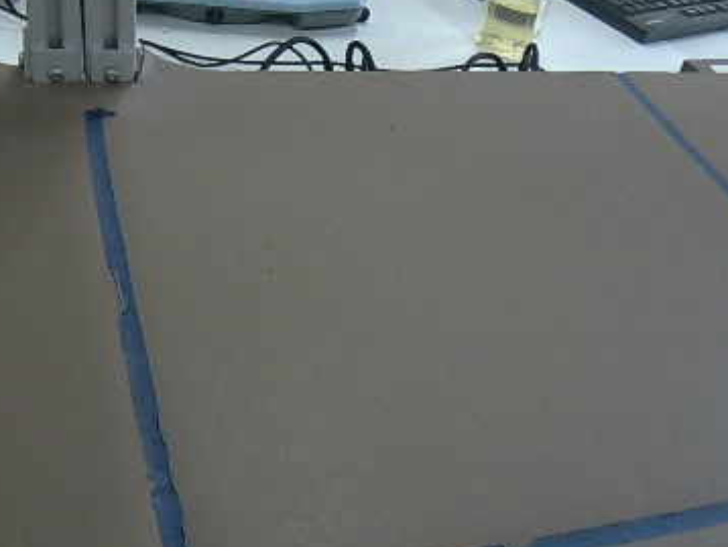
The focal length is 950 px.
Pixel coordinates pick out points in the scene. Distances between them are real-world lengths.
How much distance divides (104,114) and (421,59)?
42.7 cm

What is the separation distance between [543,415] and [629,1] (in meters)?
0.79

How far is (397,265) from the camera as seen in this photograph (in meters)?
0.51

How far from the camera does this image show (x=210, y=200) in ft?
1.74

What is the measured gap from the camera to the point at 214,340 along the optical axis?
1.448ft

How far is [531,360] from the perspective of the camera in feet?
1.52

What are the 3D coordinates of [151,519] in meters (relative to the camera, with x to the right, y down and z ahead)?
(-0.081, 0.093, 0.359)

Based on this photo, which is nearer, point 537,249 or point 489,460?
point 489,460

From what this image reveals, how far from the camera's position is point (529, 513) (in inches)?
15.24

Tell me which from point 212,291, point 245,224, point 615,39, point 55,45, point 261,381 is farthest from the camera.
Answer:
point 615,39

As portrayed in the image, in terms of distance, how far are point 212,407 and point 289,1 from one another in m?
0.61

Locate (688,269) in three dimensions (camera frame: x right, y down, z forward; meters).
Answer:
(0.188, -0.002, 0.545)

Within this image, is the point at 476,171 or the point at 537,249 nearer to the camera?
the point at 537,249

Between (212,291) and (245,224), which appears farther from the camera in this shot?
(245,224)

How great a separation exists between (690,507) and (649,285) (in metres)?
0.16

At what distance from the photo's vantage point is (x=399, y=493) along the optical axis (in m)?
0.39

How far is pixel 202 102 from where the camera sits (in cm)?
61.1

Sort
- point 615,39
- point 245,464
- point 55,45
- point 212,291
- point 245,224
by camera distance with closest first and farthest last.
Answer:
point 245,464 < point 212,291 < point 245,224 < point 55,45 < point 615,39

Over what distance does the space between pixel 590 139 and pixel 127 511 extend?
424mm

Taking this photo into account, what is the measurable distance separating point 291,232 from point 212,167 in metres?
0.07

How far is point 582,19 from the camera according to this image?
108.0 cm

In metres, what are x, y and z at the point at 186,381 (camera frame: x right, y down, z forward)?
(-0.078, 0.048, 0.419)

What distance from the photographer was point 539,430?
16.78 inches
